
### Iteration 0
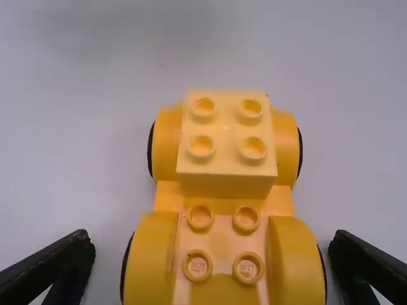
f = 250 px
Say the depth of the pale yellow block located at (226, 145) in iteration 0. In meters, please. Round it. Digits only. 0.08
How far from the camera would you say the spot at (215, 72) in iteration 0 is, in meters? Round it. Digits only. 0.16

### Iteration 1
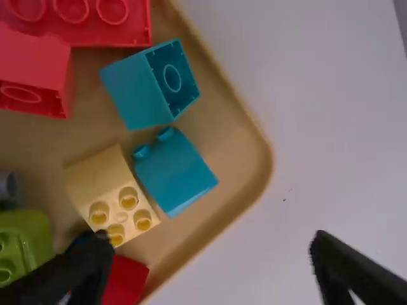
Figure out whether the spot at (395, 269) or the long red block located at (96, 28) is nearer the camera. long red block located at (96, 28)
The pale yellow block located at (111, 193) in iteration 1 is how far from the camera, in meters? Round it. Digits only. 0.13

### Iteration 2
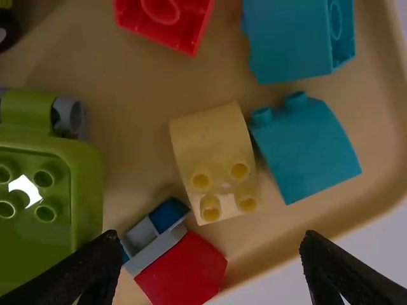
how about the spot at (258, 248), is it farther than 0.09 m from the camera yes
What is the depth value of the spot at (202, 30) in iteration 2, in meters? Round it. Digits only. 0.08
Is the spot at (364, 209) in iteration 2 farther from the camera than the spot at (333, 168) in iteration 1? no
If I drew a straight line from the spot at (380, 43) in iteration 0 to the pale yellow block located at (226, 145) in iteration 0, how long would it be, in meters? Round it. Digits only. 0.17
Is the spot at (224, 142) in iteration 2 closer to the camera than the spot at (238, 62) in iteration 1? yes
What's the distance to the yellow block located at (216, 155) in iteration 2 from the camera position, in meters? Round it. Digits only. 0.10
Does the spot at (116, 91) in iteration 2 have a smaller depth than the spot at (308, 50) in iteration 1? yes
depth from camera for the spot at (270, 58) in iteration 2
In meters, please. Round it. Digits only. 0.09
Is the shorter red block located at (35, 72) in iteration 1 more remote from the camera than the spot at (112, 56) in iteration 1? no
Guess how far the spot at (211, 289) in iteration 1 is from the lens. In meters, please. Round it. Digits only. 0.20
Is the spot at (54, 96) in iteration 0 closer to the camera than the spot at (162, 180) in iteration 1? no
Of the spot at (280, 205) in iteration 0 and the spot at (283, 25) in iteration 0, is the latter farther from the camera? yes
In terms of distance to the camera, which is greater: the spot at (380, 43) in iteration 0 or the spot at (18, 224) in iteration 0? spot at (380, 43) in iteration 0
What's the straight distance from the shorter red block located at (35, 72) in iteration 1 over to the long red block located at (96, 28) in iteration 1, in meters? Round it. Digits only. 0.03
